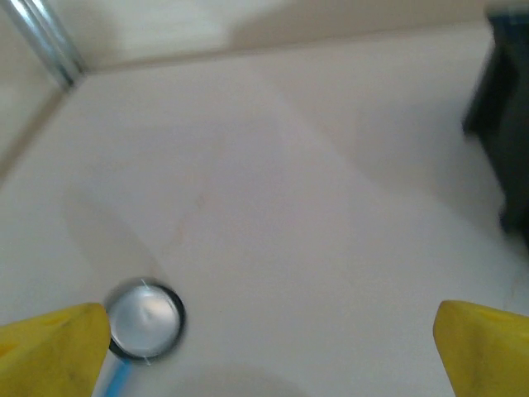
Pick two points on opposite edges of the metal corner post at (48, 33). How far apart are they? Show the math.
Physical size ≈ 4.7 cm
Opposite edges: (31, 46), (61, 24)
Apparent size = √((61 - 31)² + (46 - 24)²) = 37 px
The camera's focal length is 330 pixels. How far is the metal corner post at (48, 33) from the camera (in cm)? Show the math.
Depth = focal length × physical size / apparent size = 330 × 4.7 / 37 = 41.9 cm
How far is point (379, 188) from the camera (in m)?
0.23
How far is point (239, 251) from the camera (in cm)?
21.6
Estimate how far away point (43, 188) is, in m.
0.29
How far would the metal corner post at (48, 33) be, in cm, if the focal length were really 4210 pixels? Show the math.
Depth = focal length × physical size / apparent size = 4210 × 4.7 / 37 = 534.8 cm
